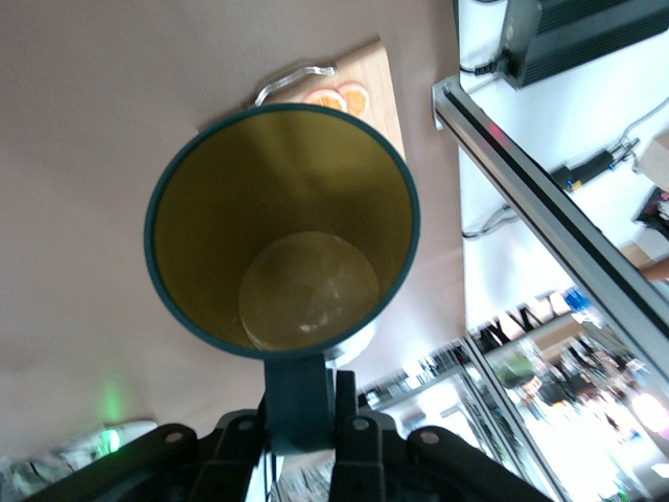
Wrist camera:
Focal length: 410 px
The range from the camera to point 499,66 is 558 mm.
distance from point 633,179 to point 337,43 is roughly 1040 mm
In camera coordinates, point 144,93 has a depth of 420 mm.
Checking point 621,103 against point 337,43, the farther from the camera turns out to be point 621,103.
